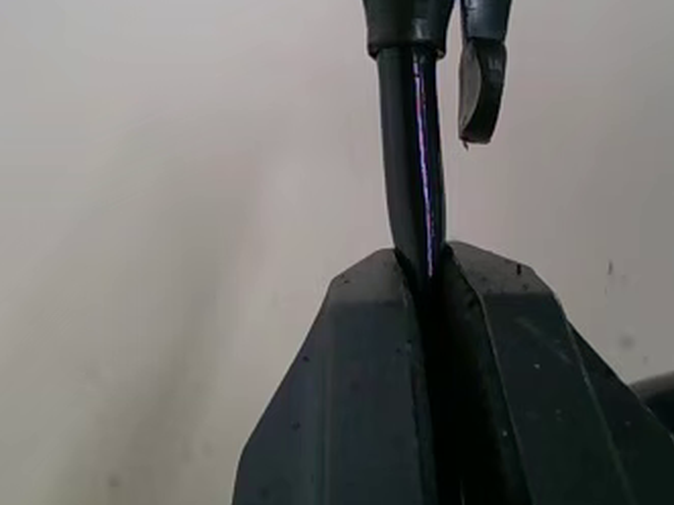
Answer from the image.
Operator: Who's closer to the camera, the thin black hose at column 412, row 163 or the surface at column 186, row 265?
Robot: the thin black hose at column 412, row 163
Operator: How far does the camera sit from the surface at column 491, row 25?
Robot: approx. 10 centimetres
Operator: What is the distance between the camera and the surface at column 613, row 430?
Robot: approx. 6 centimetres
